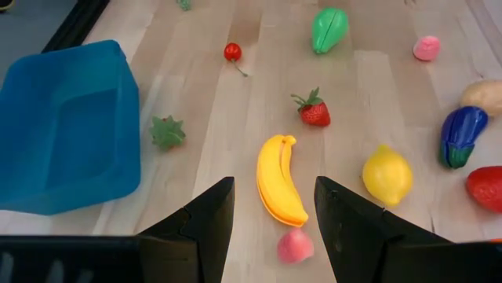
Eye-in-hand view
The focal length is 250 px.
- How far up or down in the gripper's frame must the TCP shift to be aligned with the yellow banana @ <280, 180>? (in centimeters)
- down 5.8 cm
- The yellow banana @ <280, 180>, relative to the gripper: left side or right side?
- right
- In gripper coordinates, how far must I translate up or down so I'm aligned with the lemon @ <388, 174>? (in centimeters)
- down 4.9 cm
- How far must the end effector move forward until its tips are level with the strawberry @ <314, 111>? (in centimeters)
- ~18.5 cm
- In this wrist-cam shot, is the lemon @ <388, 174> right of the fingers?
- yep
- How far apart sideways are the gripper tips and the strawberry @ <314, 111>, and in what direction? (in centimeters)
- right 5.8 cm
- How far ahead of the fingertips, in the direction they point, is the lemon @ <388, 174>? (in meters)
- ~0.109 m
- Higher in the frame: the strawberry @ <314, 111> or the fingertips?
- the strawberry @ <314, 111>
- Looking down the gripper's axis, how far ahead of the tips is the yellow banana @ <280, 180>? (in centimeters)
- ~11.6 cm
